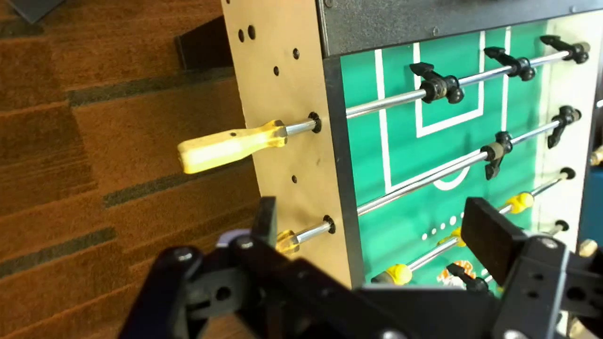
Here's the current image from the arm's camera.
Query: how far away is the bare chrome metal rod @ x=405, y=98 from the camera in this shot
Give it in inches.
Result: Looks like 21.1 inches.
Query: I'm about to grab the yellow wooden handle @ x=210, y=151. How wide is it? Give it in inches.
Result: About 1.3 inches across.
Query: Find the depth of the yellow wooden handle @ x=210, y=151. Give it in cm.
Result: Approximately 36.5 centimeters.
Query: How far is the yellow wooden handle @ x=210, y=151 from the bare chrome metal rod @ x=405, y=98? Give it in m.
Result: Looks like 0.321 meters.
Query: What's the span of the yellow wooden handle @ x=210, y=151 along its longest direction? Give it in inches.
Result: I'd say 4.9 inches.
